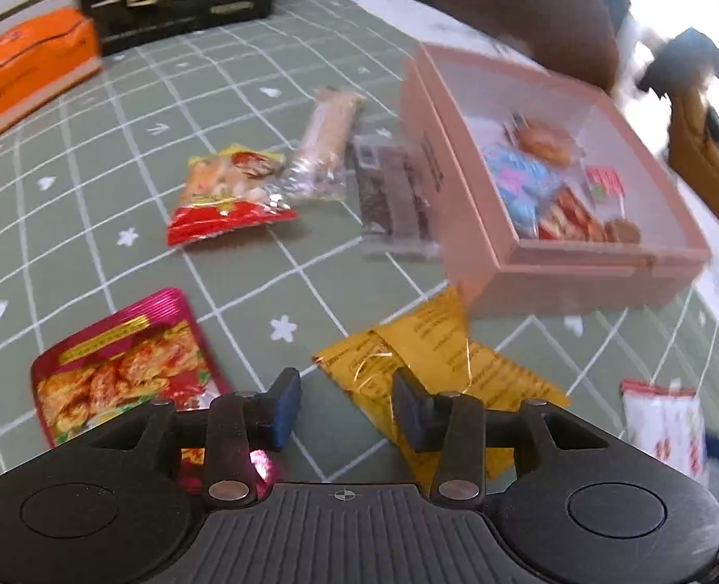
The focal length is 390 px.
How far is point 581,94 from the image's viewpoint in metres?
0.283

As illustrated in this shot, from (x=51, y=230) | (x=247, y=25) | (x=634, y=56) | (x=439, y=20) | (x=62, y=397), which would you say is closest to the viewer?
(x=62, y=397)

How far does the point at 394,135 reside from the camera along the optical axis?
281 mm

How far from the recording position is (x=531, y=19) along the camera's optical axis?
2.309 feet

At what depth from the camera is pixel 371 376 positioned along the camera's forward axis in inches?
6.91

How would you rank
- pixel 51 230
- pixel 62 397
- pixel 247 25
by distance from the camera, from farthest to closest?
pixel 247 25
pixel 51 230
pixel 62 397

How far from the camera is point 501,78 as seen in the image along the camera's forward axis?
0.894 ft

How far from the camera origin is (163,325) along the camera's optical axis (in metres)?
0.172

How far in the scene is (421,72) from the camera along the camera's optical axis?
0.243 m

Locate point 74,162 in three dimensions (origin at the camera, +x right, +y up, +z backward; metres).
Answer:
(-0.212, 0.096, -0.221)

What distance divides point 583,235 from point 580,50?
758 mm

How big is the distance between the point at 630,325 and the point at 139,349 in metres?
0.302

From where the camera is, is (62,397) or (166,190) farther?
(166,190)

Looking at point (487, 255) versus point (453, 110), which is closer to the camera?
point (487, 255)

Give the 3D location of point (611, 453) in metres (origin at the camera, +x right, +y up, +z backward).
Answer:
(0.053, -0.034, -0.064)

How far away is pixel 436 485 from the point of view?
64 mm

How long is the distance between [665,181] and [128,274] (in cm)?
38.2

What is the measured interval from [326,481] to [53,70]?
410mm

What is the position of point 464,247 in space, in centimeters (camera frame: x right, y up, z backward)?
(5.5, 2.3, -19.7)

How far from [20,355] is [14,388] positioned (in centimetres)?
1.9

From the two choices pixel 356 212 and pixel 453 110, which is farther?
pixel 356 212

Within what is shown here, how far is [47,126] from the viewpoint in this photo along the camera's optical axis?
237 mm

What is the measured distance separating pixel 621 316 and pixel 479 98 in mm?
207
